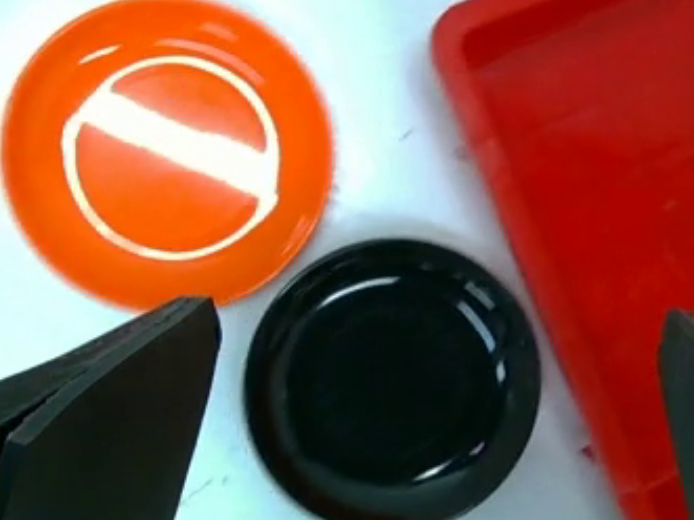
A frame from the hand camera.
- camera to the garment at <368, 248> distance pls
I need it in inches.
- I can't find the garment in this picture.
- i need the depth for the black plate at <395, 384>
I need it in inches.
- 16.7 inches
- Find an orange plate. Give the pixel, then the depth in inches.
- <166, 149>, 16.3 inches
- Quick one: depth of the spot at <462, 97> in inches?
- 13.8 inches
